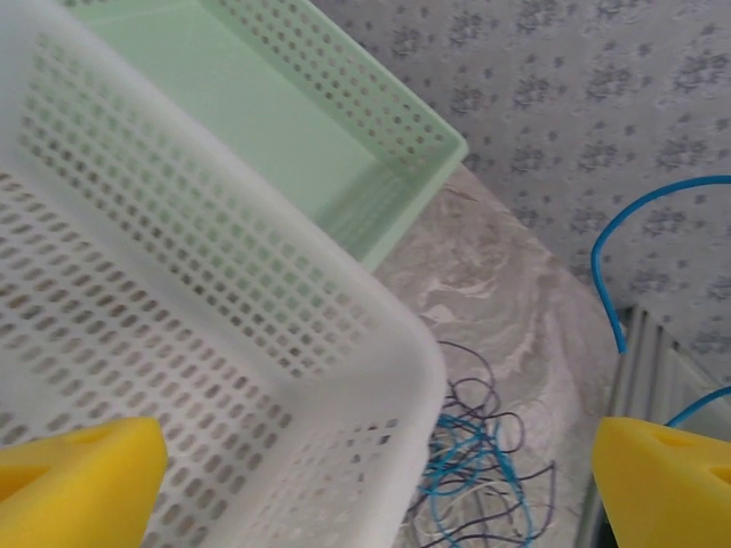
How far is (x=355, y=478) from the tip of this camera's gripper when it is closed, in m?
0.13

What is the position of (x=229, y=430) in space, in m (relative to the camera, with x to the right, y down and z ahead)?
(-0.086, 0.094, 0.269)

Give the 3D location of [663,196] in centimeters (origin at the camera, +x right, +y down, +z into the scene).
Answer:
(35.4, -9.4, 53.8)

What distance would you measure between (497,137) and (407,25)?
0.19 meters

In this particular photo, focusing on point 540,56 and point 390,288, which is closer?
point 390,288

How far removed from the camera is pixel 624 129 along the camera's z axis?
524mm

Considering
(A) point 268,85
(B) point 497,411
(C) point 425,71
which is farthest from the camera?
(C) point 425,71

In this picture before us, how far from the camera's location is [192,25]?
0.45 m

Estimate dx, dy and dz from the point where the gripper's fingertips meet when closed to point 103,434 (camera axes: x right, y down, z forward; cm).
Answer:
(-5.0, -0.6, -1.2)

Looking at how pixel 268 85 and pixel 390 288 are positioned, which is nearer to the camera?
pixel 390 288

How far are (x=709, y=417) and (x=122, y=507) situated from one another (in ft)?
2.25

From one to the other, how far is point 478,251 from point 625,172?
22.5 centimetres

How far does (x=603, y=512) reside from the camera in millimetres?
383

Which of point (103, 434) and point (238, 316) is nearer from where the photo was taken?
point (103, 434)

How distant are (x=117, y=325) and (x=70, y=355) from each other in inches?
1.14

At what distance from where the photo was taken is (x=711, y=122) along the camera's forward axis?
1.571 feet

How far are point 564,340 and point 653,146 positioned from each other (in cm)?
25.2

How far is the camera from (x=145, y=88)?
242 millimetres

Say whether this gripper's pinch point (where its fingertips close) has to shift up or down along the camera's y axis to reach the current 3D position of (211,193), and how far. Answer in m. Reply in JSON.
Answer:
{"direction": "up", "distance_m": 0.081}

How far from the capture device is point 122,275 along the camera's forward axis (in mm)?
285

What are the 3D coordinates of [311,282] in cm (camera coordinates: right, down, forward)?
(-3.4, 0.4, 25.6)

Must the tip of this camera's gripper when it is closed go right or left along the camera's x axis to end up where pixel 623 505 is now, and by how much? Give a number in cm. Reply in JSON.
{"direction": "right", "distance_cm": 4.6}

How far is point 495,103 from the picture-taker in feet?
1.92

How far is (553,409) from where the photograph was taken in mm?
425

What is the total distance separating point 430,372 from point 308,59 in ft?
1.18

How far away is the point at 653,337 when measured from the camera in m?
0.59

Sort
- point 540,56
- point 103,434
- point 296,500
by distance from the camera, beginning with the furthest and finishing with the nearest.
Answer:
1. point 540,56
2. point 296,500
3. point 103,434
